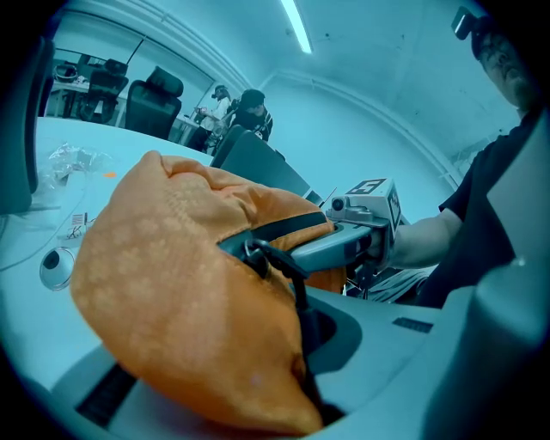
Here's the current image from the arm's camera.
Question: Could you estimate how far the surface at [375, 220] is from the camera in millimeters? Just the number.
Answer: 136

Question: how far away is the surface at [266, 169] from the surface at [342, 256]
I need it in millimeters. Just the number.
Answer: 375

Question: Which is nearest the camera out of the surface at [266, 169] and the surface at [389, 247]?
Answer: surface at [389, 247]

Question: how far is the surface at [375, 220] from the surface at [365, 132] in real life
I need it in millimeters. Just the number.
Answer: 2556

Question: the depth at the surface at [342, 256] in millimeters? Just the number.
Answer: 118

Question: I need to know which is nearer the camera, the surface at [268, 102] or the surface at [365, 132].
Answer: surface at [365, 132]

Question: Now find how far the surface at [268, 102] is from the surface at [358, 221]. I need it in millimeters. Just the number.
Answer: 3140

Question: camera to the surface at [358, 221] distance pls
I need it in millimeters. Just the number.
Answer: 149

